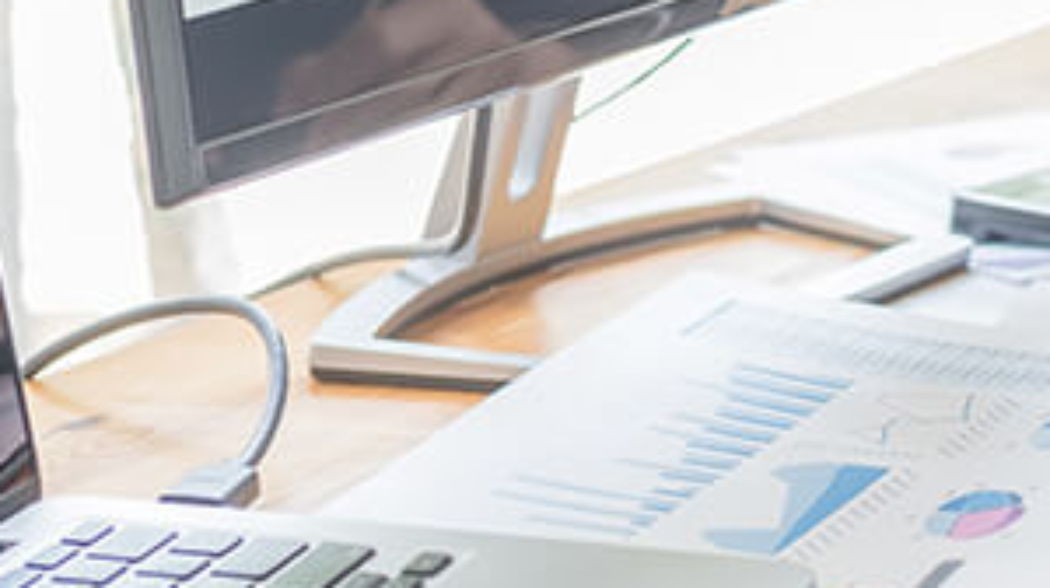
What distance separates the document with blue chart located at (817, 442) from the camera? I need it in centimeters. Spell it out.
Answer: one hundred nine centimetres
What is the distance between the camera and the monitor stand? I need it in centimeters. Spell it out.
Answer: one hundred twenty-six centimetres
